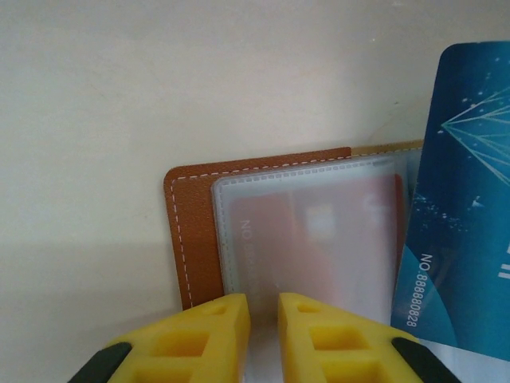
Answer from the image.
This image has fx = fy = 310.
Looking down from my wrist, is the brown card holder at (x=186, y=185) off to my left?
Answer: Yes
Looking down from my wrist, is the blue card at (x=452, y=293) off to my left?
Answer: No
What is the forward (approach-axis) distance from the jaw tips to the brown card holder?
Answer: 1.2 centimeters
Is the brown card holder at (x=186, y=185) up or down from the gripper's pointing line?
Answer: Up
